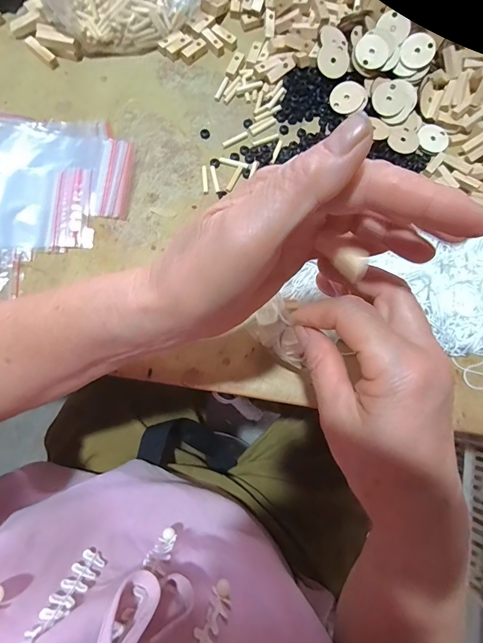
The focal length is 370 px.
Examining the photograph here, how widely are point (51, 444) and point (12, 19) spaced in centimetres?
48.9

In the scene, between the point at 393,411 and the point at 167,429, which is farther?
the point at 167,429

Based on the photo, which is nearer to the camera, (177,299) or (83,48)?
(177,299)

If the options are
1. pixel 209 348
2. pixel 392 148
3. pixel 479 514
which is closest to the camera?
pixel 209 348

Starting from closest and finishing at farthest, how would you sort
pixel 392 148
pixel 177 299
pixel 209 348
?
pixel 177 299 → pixel 209 348 → pixel 392 148

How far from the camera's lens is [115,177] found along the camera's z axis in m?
0.37

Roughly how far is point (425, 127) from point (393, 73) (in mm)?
66

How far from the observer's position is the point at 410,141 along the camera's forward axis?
38.6 centimetres

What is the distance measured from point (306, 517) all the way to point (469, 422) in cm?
21.4

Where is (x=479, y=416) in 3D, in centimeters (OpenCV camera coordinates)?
(21.3, 8.5, 32.7)

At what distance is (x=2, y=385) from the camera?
225 mm

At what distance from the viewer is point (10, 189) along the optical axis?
0.36 m

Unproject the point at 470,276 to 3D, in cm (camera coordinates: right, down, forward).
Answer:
(20.6, -4.0, 32.9)

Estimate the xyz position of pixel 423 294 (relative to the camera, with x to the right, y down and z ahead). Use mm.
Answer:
(165, -25, 331)

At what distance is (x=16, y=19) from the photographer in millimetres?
407

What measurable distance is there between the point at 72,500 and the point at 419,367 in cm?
25.3

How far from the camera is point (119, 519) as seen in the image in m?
0.28

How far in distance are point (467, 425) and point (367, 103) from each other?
1.098ft

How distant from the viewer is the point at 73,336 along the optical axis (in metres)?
0.19

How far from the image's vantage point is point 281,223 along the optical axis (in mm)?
135

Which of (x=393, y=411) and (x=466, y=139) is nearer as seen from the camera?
(x=393, y=411)

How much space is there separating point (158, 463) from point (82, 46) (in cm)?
46.7

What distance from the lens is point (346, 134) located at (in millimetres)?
126
